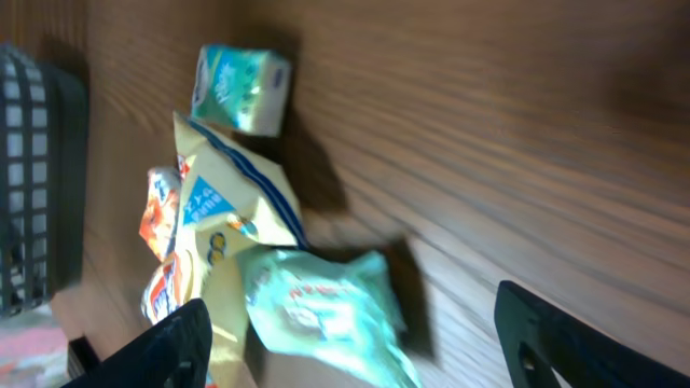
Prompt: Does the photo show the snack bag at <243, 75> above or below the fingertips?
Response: above

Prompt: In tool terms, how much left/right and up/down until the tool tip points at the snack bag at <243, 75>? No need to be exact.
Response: left 6cm / up 5cm

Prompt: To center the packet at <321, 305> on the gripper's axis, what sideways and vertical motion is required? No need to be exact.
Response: left 1cm / down 6cm

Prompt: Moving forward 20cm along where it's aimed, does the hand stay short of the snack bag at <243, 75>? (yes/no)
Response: no

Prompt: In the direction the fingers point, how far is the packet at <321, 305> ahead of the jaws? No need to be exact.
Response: ~8cm

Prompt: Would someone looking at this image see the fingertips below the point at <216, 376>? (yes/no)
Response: no

